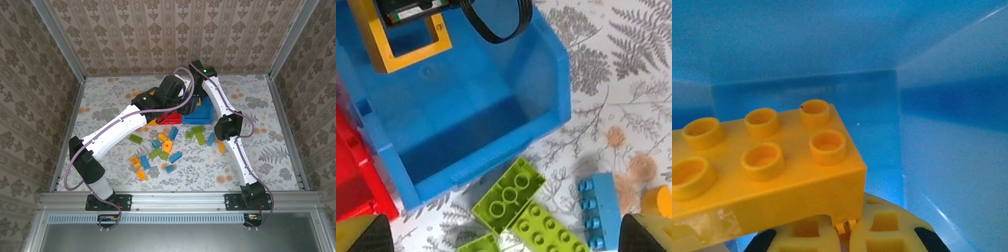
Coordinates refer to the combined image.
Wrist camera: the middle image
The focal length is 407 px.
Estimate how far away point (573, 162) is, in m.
0.387
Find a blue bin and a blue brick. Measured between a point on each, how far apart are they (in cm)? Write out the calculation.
Blue bin: at (521, 107), depth ~ 39.4 cm
Blue brick: at (595, 206), depth ~ 34.7 cm
Offset across the image ~ 10.2 cm
Depth offset = 39.4 - 34.7 = 4.7 cm
Distance = sqrt(offset across the image**2 + depth offset**2) = sqrt(10.2**2 + 4.7**2) = 11.2 cm
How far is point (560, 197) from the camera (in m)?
0.371
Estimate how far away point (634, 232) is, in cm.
8.4
